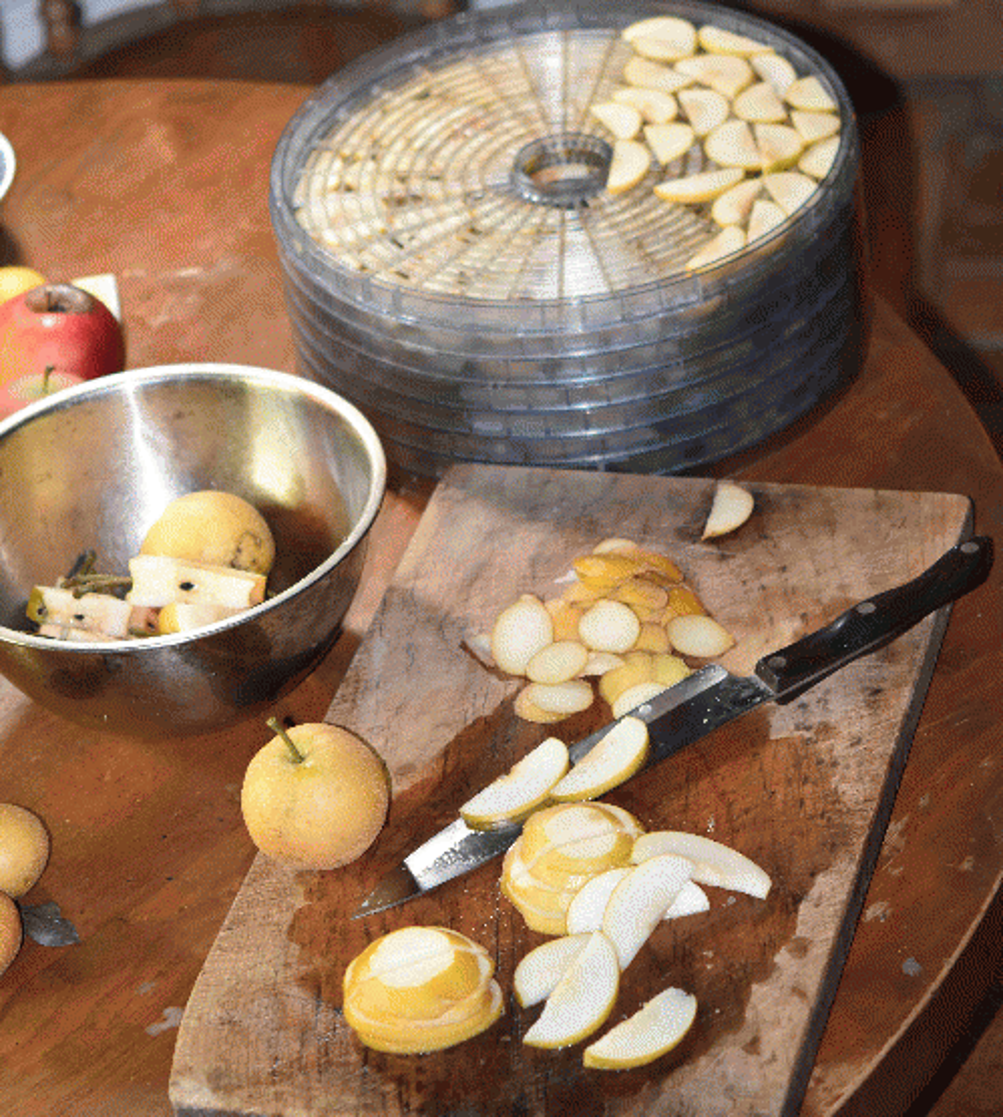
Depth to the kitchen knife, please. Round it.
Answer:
approx. 103 centimetres
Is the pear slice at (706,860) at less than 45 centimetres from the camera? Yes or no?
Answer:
no
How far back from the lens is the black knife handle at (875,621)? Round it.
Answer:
approx. 104 centimetres
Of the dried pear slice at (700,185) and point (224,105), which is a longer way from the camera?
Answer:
point (224,105)
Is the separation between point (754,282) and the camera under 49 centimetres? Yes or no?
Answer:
no
